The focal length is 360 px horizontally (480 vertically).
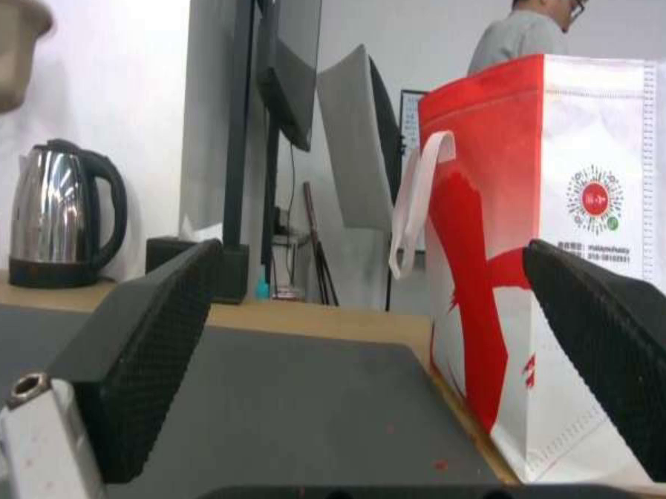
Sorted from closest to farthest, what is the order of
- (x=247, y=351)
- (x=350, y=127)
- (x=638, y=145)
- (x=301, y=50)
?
(x=638, y=145) → (x=247, y=351) → (x=301, y=50) → (x=350, y=127)

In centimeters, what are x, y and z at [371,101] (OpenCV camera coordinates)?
(19.2, -53.9, 174.1)

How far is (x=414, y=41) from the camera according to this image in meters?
2.974

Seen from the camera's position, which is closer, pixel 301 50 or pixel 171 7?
pixel 171 7

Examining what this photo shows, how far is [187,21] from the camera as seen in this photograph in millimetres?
869

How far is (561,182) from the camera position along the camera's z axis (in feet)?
0.998

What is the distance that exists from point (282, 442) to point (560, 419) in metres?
0.247

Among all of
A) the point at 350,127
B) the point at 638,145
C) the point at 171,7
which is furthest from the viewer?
the point at 350,127

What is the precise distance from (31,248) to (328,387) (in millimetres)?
697

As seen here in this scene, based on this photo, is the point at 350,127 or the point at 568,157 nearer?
the point at 568,157

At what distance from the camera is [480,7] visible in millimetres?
2896

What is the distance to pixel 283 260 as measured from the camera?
1.989 meters

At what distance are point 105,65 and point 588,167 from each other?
100.0cm

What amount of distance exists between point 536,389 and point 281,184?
9.521 ft

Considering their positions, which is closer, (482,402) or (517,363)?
(517,363)

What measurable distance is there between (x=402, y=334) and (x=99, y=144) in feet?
2.648

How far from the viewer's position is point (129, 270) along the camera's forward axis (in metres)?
0.919

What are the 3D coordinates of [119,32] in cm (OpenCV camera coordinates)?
(-51.3, -39.1, 87.0)

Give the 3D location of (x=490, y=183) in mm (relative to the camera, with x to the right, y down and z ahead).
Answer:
(151, -47, 337)

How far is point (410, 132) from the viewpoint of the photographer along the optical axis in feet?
9.056

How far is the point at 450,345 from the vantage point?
0.413 metres

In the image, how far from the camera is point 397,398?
1.475ft

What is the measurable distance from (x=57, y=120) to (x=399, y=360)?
0.915 m
